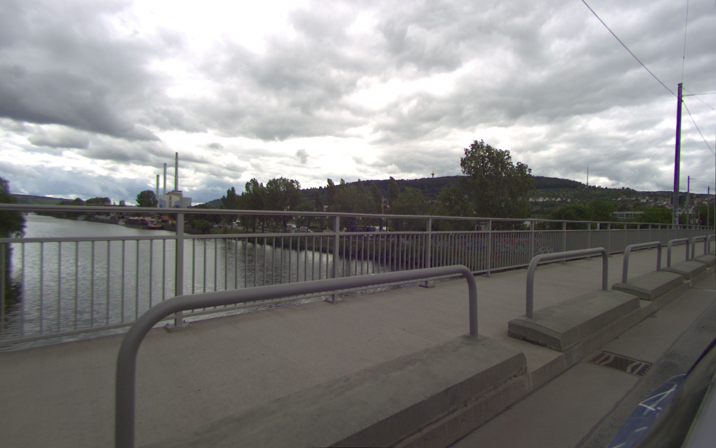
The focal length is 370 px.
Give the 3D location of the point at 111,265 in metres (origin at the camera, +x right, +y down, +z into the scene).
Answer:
(-2.44, 0.45, 3.74)

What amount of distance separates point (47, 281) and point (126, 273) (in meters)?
0.63

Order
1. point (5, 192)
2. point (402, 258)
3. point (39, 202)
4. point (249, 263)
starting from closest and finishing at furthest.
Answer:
point (39, 202), point (249, 263), point (402, 258), point (5, 192)

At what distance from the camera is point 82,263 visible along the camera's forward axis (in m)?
3.55

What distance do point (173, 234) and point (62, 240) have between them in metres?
0.99

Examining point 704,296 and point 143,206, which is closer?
point 143,206

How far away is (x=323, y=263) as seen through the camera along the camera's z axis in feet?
18.0

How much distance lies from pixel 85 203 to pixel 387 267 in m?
4.38

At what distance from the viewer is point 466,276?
810 cm

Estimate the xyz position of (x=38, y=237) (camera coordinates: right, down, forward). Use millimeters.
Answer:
(-2879, 158, 3382)

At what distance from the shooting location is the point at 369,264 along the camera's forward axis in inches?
240

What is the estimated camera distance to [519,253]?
31.2 ft

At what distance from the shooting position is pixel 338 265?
5.65 m

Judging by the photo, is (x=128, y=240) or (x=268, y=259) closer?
(x=128, y=240)

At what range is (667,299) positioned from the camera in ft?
22.6

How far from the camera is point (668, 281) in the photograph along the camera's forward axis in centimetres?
739

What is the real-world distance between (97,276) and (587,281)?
8.75 meters

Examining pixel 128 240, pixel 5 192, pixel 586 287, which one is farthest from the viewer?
pixel 5 192

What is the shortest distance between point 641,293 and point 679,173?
85.2 feet

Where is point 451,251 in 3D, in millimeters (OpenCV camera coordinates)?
(2039, 629, 7650)

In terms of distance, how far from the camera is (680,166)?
2554 centimetres

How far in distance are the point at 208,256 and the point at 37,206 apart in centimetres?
164

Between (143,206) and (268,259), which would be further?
(268,259)
